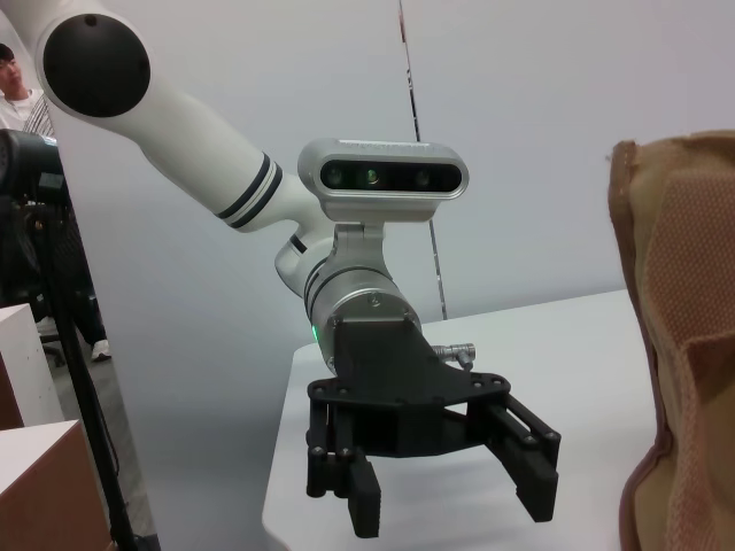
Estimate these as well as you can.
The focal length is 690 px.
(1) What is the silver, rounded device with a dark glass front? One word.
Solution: Camera
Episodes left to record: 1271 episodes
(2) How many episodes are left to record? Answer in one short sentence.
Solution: There are 1271 episodes left to record.
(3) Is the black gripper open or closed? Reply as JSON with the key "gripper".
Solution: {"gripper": "open"}
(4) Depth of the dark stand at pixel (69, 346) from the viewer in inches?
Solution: 67.7 inches
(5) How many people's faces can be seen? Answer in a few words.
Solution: Just one face
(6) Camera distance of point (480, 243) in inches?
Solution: 33.6 inches
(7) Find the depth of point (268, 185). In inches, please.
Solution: 22.5 inches
